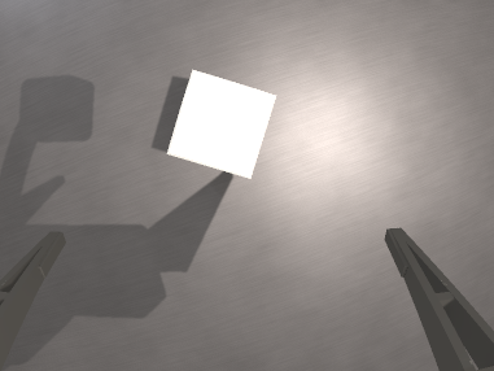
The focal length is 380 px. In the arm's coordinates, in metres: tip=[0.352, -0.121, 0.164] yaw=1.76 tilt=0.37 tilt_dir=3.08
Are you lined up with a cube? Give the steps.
Cube: at (221, 123)
Going straight down, the gripper lands at: (217, 177)
Gap right in the picture ≈ 0.003 m
Gap up in the picture ≈ 0.032 m
Picture right, in the arm's axes = (cos(yaw), sin(yaw)) = (cos(1.76), sin(1.76)) = (-0.188, 0.982)
Picture up, in the arm's axes = (-sin(yaw), cos(yaw)) = (-0.982, -0.188)
Move = gap right × picture right + gap up × picture up = 0.003 × (-0.188, 0.982) + 0.032 × (-0.982, -0.188) = (-0.032, -0.003) m
Goal = tip + move = (0.352, -0.121) + (-0.032, -0.003) = (0.320, -0.124) m
Distance to move = √((-0.032)² + (-0.003)²) = 0.032 m
Lined up (within 0.02 m)? 0.032 ≥ 0.02, so no
